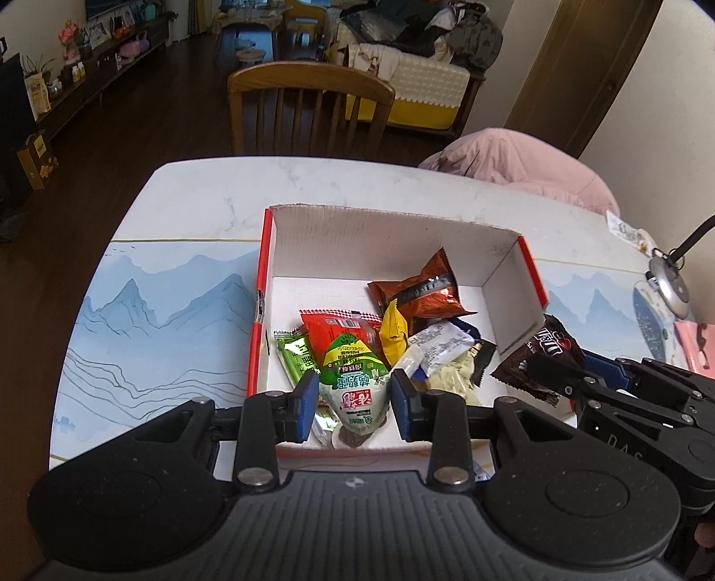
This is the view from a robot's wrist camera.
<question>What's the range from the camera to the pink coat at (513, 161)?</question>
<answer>It's about 0.721 metres away.</answer>
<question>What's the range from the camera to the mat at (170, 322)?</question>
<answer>It's about 0.333 metres away.</answer>
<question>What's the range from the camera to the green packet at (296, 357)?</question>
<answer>It's about 0.316 metres away.</answer>
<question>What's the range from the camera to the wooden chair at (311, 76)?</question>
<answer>It's about 0.746 metres away.</answer>
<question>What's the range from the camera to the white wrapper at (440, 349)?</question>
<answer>It's about 0.314 metres away.</answer>
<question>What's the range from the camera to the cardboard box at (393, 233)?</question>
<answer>It's about 0.343 metres away.</answer>
